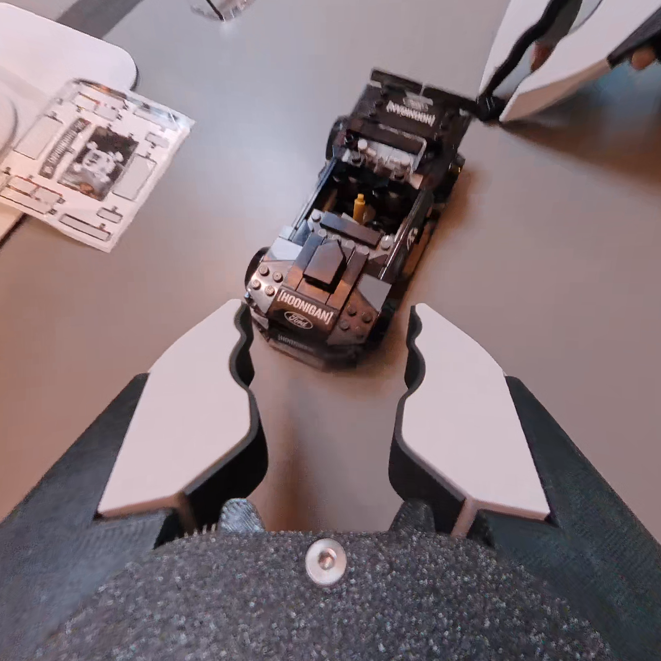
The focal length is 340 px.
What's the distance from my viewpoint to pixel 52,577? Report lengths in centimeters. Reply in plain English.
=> Pixel 52,577 is at a depth of 5.1cm.
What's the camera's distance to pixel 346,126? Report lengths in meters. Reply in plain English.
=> In camera coordinates, pixel 346,126 has a depth of 0.184m.
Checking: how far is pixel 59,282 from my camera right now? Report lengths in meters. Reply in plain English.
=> In this image, the depth of pixel 59,282 is roughly 0.205m.
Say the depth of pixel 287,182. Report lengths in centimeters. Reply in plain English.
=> Seen from the camera, pixel 287,182 lies at a depth of 21.6cm.
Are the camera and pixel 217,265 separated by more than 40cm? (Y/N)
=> N
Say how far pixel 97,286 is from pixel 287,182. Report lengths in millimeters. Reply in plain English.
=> The 3D distance between pixel 97,286 and pixel 287,182 comes to 132mm.
